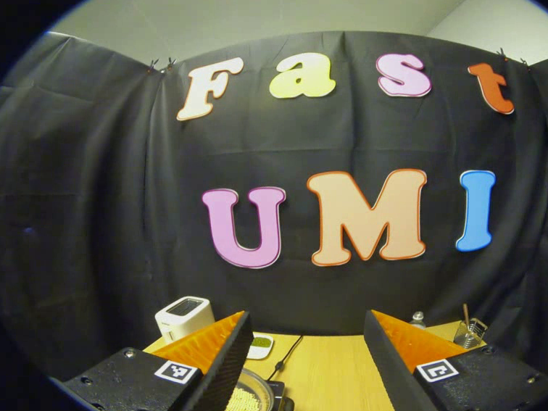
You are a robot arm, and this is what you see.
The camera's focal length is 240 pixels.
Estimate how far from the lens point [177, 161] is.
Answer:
Approximately 833 millimetres
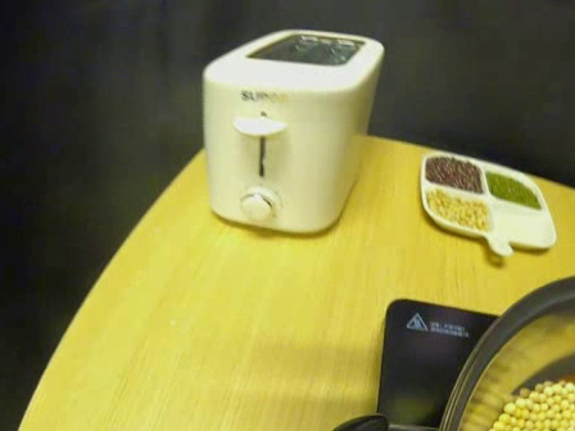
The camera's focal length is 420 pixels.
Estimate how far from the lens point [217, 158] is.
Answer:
Approximately 339 millimetres
